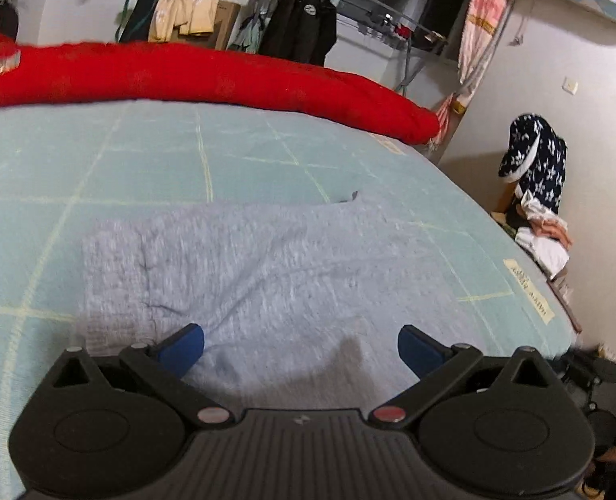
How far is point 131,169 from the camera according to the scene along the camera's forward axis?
31.9cm

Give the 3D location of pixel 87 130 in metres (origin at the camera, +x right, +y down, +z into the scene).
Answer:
(-0.369, -0.205, 0.371)

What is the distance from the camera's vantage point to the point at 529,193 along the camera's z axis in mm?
1060

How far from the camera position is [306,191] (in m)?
0.410

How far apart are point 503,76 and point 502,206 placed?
0.982 metres

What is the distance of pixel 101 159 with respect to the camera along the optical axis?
31.8 centimetres

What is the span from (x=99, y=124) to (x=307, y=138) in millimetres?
417

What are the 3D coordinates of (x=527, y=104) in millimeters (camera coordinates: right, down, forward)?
(1293, -861, 1243)

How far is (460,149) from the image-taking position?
1.761 metres

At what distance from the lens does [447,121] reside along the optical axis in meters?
1.864

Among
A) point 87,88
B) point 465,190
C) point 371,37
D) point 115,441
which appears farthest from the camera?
point 371,37

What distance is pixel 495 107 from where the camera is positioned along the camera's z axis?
146.3cm

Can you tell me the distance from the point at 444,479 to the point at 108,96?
755 millimetres

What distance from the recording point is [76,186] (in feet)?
0.856

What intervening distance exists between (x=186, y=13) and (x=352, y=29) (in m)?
1.550

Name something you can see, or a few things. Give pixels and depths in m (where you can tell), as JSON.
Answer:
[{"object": "long red quilt", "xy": [208, 81], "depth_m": 0.585}, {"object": "pale green bed sheet", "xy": [103, 158], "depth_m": 0.321}, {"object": "light grey garment", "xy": [256, 266]}]

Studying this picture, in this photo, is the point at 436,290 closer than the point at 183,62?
Yes

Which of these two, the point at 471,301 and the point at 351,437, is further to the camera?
the point at 471,301
